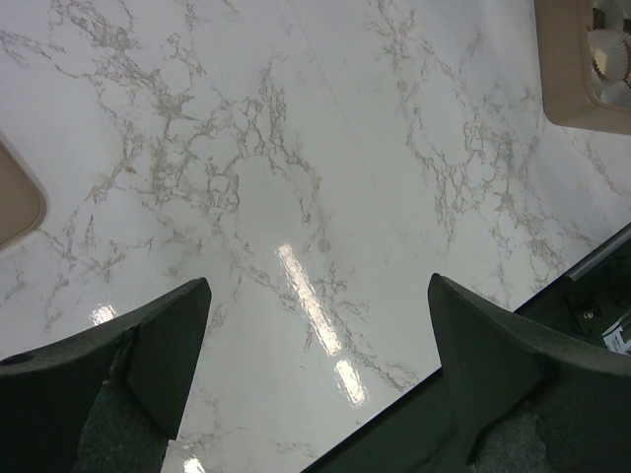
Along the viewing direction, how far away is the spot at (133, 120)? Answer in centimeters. 31.5 centimetres
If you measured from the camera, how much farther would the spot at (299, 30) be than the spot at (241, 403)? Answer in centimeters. 4.9 centimetres
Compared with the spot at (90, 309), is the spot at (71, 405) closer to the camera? yes
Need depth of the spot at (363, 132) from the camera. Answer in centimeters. 38.9 centimetres
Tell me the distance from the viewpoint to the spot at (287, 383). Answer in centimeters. 34.0 centimetres
